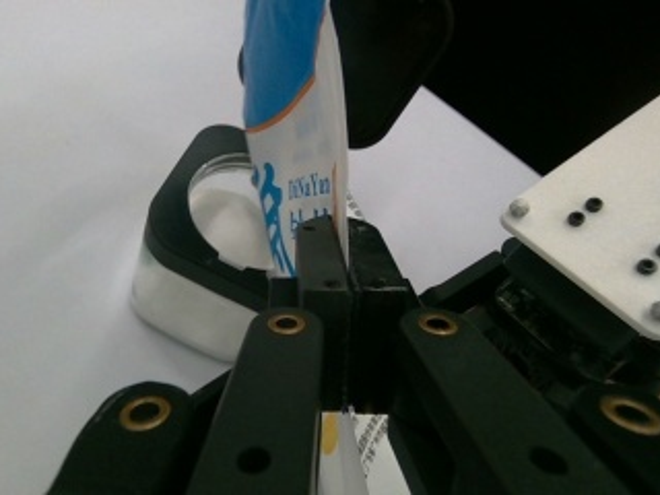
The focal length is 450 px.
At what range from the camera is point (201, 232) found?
168 mm

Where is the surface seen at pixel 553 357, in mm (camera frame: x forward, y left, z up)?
(173, -82, -41)

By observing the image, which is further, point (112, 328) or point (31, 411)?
point (112, 328)

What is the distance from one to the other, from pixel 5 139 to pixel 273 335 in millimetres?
244

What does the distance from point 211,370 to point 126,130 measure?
0.158 m

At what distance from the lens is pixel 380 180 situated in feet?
1.162

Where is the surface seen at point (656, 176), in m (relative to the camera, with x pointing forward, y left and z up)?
(0.140, -0.095, 0.021)

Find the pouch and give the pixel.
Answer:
[298,155]

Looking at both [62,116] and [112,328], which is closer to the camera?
[112,328]

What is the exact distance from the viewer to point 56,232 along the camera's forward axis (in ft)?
0.719

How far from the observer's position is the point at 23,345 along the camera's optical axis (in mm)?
188

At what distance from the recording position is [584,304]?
0.481 ft

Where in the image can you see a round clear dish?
(199, 248)

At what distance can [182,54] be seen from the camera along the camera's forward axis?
1.068ft

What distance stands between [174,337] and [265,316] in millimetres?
163

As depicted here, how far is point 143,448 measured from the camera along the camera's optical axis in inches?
2.03

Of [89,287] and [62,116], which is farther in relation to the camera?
[62,116]

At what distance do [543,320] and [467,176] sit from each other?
253 millimetres

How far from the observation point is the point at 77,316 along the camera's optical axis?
0.669ft
